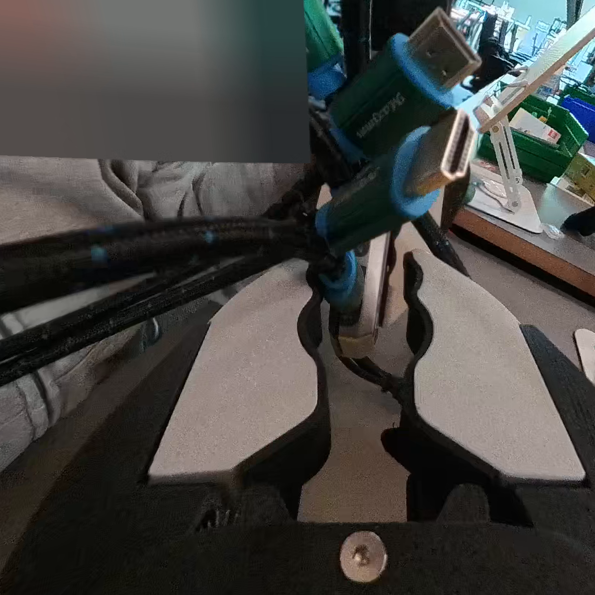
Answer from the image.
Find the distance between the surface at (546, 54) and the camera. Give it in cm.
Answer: 58.9cm
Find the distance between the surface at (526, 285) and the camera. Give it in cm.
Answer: 58.6cm
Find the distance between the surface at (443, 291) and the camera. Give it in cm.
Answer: 10.0cm
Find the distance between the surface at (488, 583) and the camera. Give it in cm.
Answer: 4.6cm
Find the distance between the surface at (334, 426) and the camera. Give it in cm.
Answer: 35.2cm
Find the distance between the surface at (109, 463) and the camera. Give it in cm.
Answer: 7.2cm
